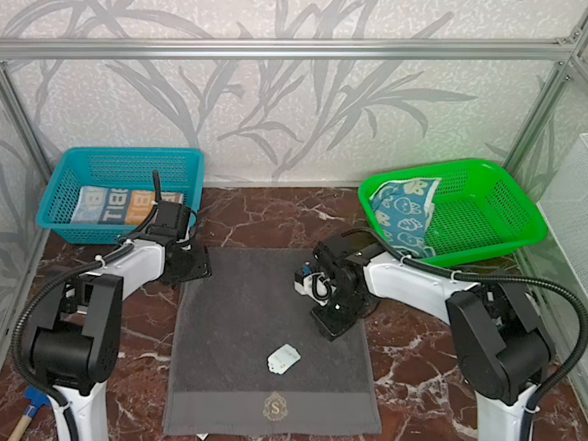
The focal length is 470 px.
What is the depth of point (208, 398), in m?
0.874
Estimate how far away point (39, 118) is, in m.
1.113
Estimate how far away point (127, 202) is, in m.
1.180
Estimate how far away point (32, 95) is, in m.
1.067
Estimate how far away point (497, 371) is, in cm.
52.1
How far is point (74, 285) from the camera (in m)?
0.583
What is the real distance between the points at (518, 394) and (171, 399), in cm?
57.6
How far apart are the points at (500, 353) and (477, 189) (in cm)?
75.3
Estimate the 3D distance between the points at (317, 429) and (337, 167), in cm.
66.5
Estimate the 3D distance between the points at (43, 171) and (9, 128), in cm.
14.5
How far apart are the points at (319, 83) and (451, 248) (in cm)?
49.5
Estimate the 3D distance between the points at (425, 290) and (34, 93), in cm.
93.5
